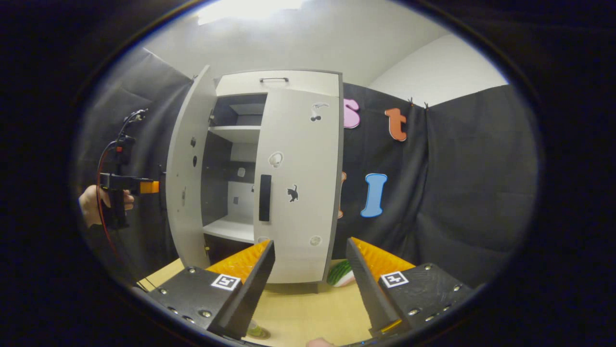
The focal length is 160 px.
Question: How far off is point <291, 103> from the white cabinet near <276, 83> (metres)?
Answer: 0.17 metres

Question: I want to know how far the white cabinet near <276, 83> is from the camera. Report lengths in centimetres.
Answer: 49 centimetres

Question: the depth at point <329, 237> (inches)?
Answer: 19 inches

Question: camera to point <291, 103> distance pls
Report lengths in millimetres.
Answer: 439 millimetres

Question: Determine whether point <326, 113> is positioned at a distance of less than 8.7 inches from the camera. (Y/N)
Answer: N

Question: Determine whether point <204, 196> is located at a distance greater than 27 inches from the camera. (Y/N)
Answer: N

